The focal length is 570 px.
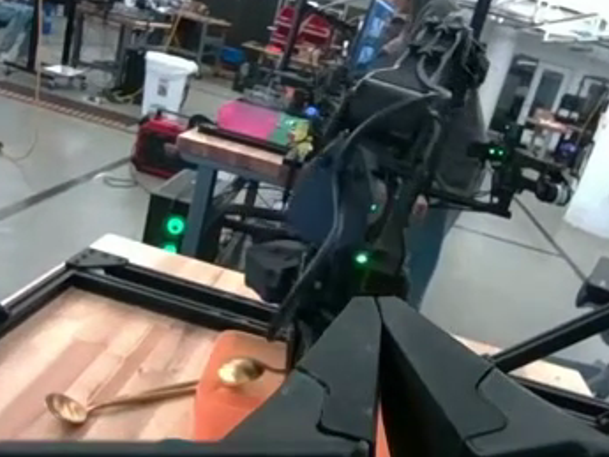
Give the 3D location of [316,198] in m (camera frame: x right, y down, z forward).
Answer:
(0.009, -0.022, 0.421)

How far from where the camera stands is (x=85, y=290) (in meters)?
0.741

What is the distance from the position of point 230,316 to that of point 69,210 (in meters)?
2.749

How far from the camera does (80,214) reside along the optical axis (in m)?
3.214

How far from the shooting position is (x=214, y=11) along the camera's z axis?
5.258m

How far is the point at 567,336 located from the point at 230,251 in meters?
2.174

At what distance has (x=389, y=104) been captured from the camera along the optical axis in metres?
0.477

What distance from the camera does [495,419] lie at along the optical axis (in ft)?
0.199

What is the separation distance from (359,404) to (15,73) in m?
6.504

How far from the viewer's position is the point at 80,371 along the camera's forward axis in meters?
0.592

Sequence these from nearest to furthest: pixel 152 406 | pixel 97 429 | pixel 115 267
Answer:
1. pixel 97 429
2. pixel 152 406
3. pixel 115 267

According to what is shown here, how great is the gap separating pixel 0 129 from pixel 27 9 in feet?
5.609

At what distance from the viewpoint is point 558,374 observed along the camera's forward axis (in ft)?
2.677

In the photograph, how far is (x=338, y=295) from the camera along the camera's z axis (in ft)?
1.591

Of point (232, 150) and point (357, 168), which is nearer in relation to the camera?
point (357, 168)

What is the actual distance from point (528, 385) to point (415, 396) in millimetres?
753

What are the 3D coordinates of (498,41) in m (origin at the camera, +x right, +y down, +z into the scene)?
(1.713, -1.650, 4.946)

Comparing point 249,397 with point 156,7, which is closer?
point 249,397

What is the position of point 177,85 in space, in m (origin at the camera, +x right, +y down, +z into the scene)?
(-1.091, -1.235, 4.963)

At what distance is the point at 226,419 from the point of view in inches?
20.39

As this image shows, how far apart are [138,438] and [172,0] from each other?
208.86 inches

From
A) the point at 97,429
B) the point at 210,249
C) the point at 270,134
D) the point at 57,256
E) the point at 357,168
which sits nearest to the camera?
the point at 357,168

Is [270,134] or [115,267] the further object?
[270,134]
